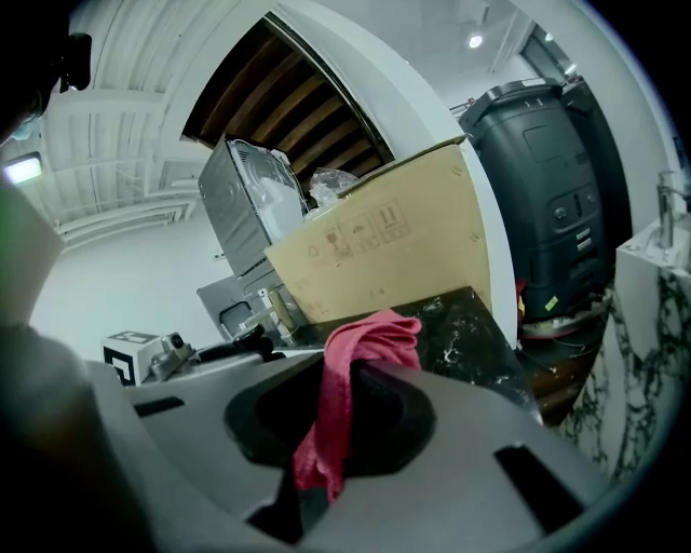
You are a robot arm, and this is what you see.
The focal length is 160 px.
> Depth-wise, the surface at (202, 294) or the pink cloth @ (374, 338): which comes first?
pink cloth @ (374, 338)
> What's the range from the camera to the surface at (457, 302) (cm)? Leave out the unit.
25.3
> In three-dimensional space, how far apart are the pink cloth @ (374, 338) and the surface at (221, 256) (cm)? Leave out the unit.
288.8
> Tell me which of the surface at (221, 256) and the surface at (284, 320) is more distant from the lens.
surface at (221, 256)
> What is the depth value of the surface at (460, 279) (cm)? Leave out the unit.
28.3
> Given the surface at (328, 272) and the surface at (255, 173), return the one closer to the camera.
surface at (328, 272)
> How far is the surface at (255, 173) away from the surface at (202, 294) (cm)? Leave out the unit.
180.2
